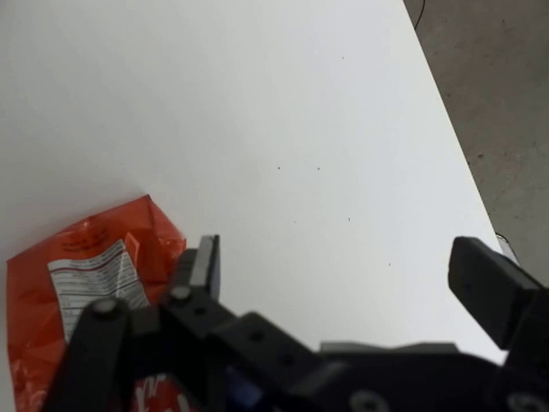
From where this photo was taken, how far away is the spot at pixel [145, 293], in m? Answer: Approximately 0.231 m
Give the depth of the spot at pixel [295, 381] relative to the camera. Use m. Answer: Approximately 0.080 m
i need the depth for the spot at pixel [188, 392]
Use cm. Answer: Approximately 11.0 cm
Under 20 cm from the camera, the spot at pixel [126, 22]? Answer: No
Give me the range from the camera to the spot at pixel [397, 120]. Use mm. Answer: Approximately 341 mm
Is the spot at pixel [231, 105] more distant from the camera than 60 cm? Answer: No
